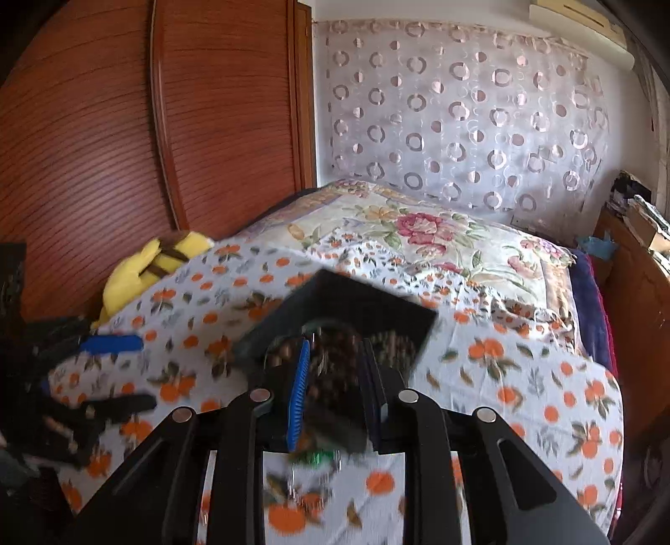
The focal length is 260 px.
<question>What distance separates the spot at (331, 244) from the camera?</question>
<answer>approximately 924mm</answer>
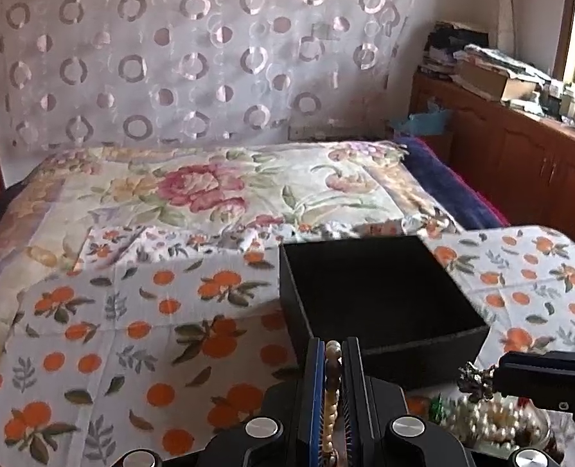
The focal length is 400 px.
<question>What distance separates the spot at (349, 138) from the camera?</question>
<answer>approximately 2253mm</answer>
